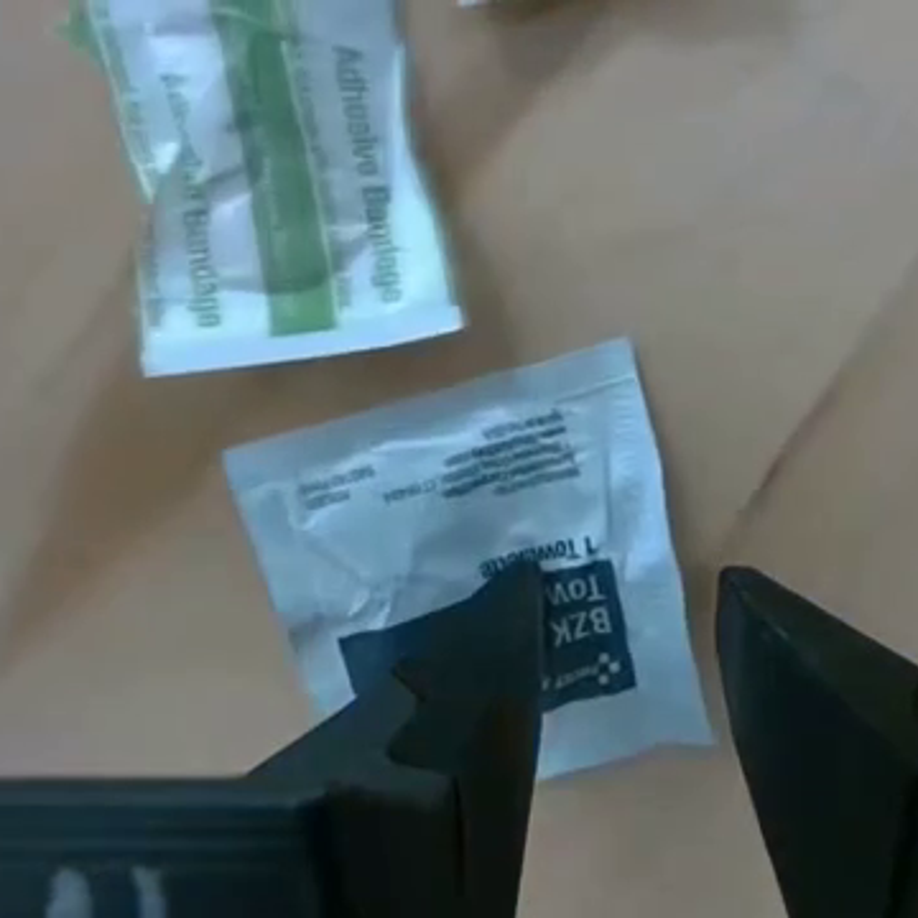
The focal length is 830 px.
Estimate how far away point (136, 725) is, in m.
0.106
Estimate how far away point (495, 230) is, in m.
0.097
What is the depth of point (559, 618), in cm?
10.9
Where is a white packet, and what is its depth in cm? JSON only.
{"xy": [294, 271], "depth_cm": 9.4}
